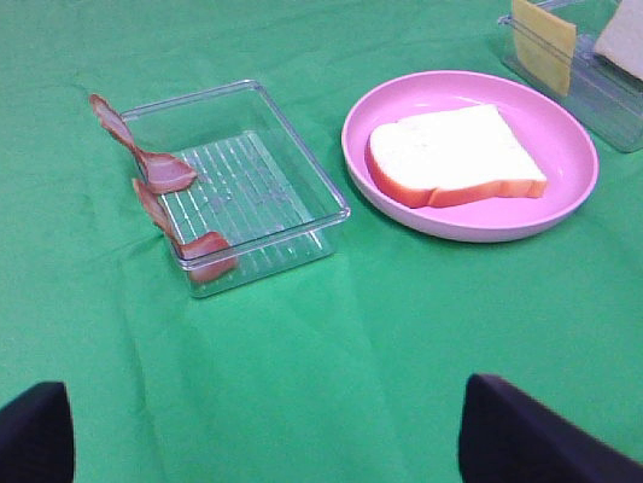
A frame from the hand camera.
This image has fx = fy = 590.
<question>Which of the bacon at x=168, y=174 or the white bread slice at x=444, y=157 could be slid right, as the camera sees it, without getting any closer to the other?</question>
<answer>The white bread slice</answer>
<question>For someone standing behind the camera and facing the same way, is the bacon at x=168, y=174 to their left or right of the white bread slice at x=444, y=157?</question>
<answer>Left</answer>
